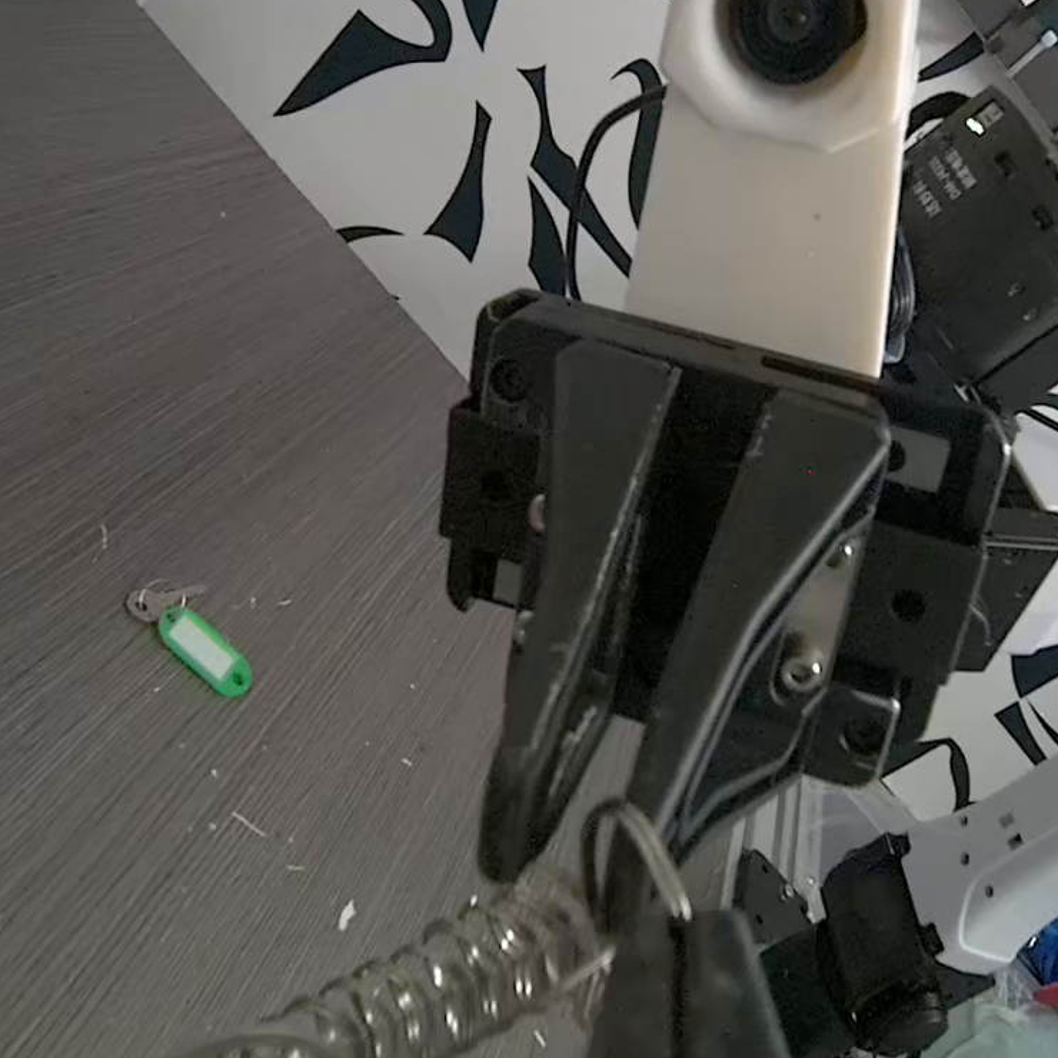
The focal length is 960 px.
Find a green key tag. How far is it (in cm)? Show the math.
Position in the image: (186, 632)
Endpoints: (165, 613), (245, 690)
Size in the image = sqrt((245 - 165)**2 + (690 - 613)**2) = 111 px
True size ~ 4.9 cm
Depth = focal length * true size / size in the image = 960 * 4.9 / 111 = 42.4 cm
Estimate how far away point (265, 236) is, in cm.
66.2
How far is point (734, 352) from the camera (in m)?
0.16
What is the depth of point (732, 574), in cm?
13.0
